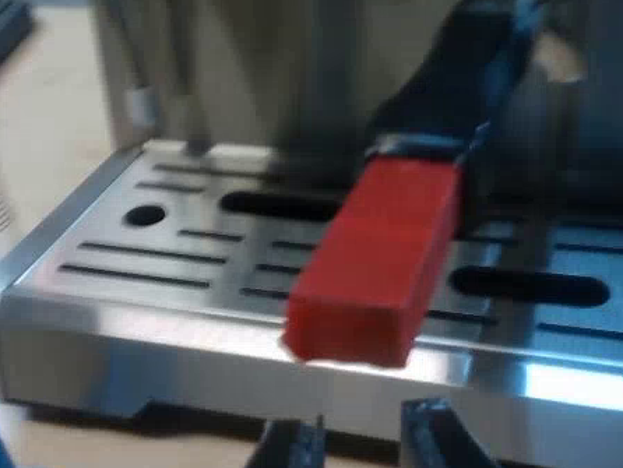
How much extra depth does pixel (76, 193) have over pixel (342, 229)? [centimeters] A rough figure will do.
By about 24 centimeters.
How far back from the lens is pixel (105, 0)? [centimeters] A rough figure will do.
Pixel (105, 0) sits about 38 centimeters away.
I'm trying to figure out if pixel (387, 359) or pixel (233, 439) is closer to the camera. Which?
I'd say pixel (387, 359).
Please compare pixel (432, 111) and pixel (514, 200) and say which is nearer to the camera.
Pixel (432, 111), I think.
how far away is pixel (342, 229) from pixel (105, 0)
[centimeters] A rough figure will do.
About 26 centimeters.
